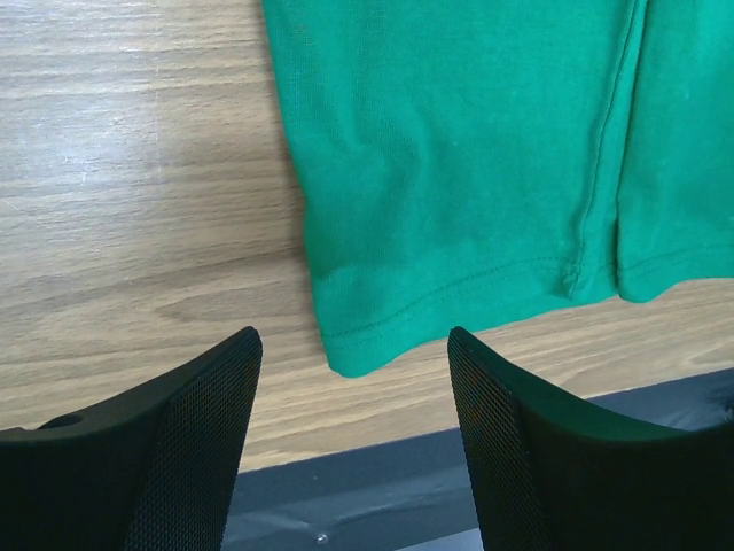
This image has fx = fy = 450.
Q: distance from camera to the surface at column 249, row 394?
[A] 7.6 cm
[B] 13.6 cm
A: [B]
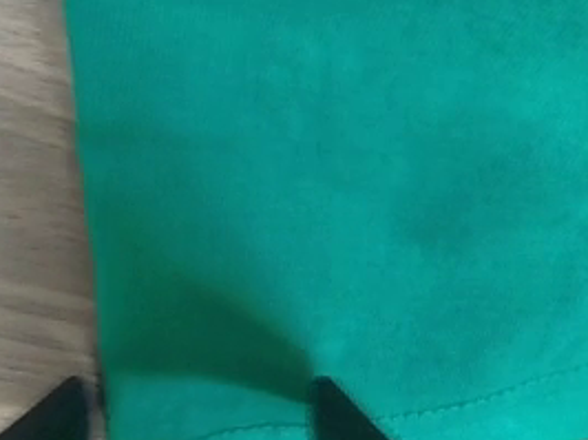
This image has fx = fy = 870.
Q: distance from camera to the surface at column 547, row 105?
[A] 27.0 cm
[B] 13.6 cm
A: [B]
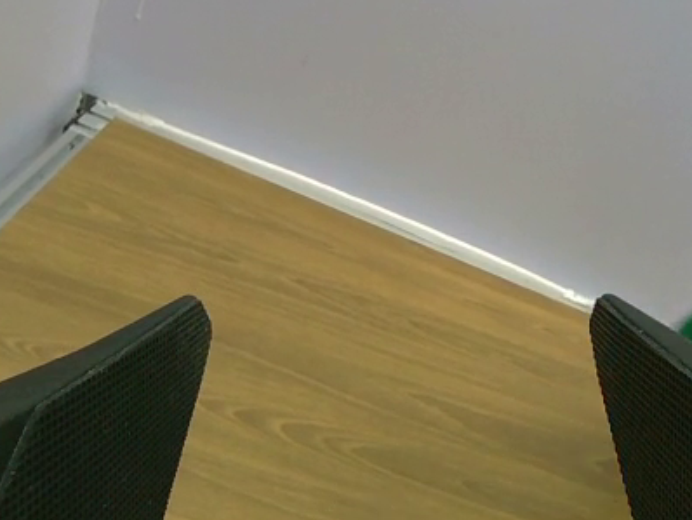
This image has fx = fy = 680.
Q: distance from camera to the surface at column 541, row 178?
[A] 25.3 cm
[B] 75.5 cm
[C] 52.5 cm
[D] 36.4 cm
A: [B]
